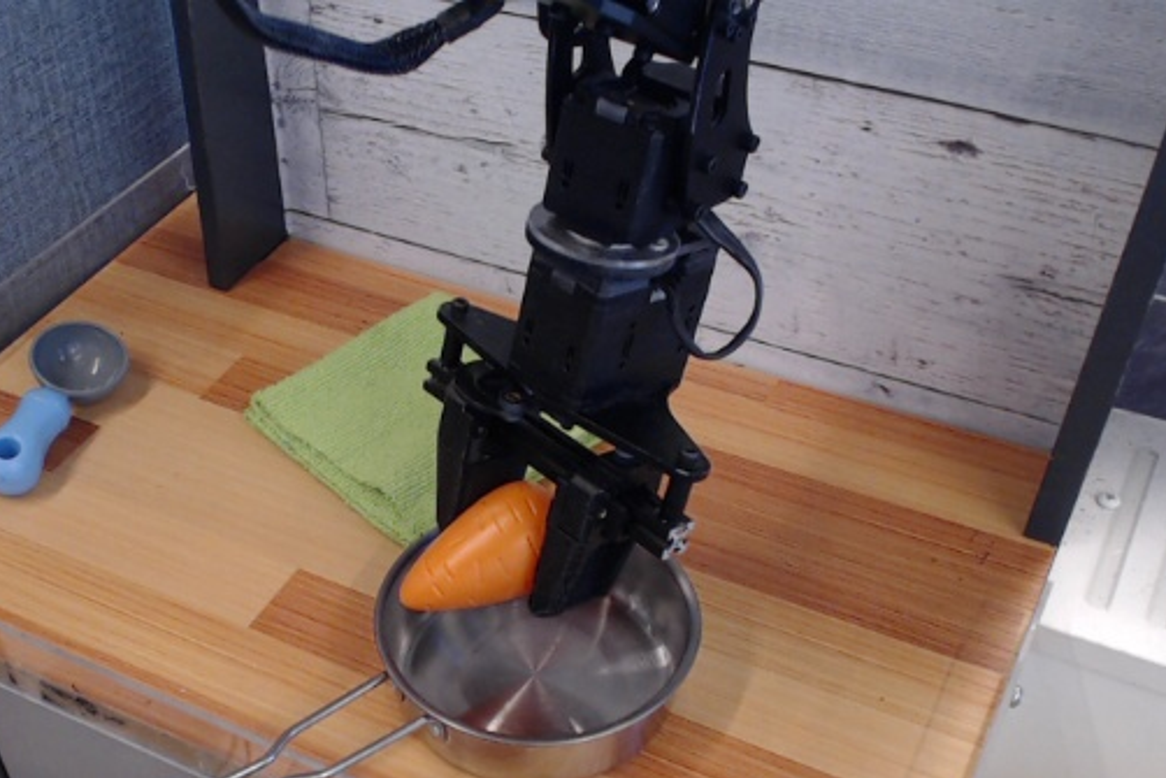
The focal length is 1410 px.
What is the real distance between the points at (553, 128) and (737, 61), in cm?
5.0
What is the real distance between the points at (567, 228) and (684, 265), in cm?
3.6
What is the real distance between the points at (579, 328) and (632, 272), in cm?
2.2
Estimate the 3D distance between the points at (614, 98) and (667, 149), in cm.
1.8
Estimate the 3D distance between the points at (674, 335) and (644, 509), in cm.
5.2
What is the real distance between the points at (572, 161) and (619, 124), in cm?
1.6
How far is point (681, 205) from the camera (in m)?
0.353
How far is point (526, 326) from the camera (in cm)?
38.3
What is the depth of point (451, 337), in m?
0.422
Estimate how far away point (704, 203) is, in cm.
36.0
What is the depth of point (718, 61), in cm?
32.7
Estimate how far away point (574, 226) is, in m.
0.360
